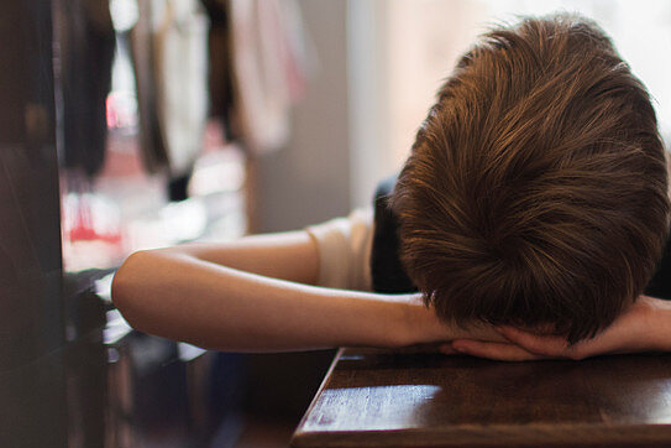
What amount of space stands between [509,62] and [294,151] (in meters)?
2.11

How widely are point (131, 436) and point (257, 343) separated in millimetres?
764

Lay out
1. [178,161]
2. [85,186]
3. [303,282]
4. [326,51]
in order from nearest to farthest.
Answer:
1. [303,282]
2. [85,186]
3. [178,161]
4. [326,51]

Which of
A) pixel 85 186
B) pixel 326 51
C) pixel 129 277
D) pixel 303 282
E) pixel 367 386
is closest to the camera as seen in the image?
pixel 367 386

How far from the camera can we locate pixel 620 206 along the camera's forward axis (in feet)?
2.47

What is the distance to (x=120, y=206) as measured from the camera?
1635mm

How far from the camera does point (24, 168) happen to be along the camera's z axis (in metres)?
1.26

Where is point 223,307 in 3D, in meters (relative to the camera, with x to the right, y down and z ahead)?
(-0.10, 0.08, 0.93)

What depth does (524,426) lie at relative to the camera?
65 cm

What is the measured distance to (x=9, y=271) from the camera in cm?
123

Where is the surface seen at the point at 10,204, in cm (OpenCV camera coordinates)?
(-38, -2, 123)

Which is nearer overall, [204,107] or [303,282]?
[303,282]

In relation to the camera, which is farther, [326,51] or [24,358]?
[326,51]

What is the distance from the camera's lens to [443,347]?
2.83ft

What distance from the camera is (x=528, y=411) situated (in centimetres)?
68

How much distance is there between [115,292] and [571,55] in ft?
1.54

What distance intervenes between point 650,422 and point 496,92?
11.8 inches

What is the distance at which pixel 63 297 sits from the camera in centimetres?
136

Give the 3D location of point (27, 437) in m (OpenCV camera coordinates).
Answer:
(-0.37, 0.26, 1.26)

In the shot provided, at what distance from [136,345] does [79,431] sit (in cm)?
28

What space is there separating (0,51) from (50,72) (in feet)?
0.39

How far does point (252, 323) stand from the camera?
93 cm
